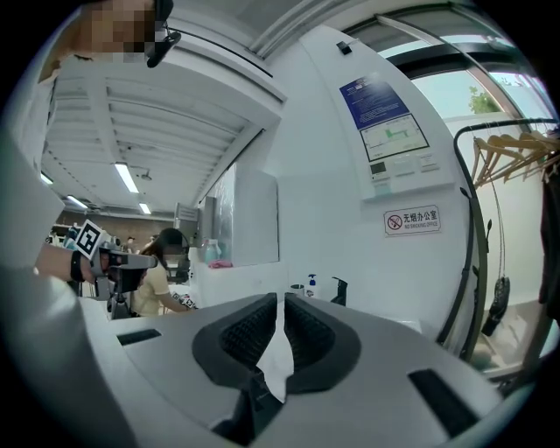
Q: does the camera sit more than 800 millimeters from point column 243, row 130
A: Yes
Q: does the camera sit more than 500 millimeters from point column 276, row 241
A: Yes
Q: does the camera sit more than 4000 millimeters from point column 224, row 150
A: No
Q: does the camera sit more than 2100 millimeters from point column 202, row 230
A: No
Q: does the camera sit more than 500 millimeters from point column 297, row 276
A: Yes
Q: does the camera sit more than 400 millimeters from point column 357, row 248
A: Yes
